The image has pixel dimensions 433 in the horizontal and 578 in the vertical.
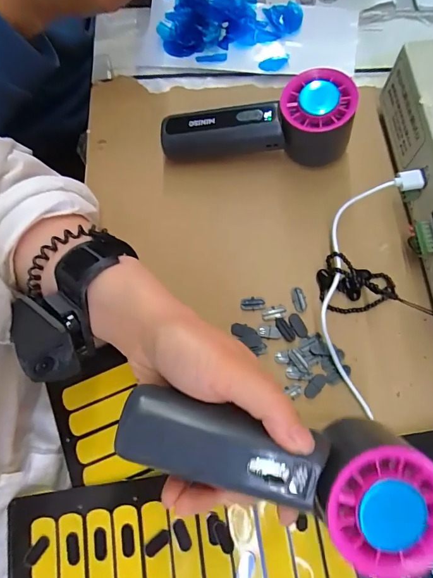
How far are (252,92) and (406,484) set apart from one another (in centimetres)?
33.4

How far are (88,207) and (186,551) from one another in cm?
24.9

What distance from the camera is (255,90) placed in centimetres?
35.1

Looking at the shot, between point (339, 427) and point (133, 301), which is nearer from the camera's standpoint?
point (339, 427)

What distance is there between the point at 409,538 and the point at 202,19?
1.348ft

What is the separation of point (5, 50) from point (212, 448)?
37.7cm

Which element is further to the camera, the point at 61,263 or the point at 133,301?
the point at 61,263

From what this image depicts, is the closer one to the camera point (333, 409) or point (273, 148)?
point (333, 409)

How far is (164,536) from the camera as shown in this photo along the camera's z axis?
25.7 centimetres

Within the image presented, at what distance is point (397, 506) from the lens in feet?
0.55

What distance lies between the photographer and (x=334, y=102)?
27.4 cm

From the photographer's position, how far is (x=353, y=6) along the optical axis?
369 millimetres

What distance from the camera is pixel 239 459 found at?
0.602 feet

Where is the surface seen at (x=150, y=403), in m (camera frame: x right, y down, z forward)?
(-0.032, 0.057, 0.190)

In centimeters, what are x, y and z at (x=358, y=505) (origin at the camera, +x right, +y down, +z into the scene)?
(6.4, 9.7, 16.9)

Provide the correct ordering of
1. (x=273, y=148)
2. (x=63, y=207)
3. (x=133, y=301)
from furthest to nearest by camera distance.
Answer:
1. (x=273, y=148)
2. (x=63, y=207)
3. (x=133, y=301)

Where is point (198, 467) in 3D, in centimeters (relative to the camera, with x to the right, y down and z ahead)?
(-0.8, 8.7, 18.7)

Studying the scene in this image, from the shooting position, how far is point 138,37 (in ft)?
1.24

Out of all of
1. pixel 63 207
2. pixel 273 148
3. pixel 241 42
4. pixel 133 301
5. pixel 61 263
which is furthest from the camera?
pixel 241 42

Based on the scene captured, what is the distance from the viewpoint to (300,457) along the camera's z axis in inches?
6.93

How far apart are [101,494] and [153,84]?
0.35m

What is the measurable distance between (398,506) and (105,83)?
0.40 m

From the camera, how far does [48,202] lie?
26.9 centimetres
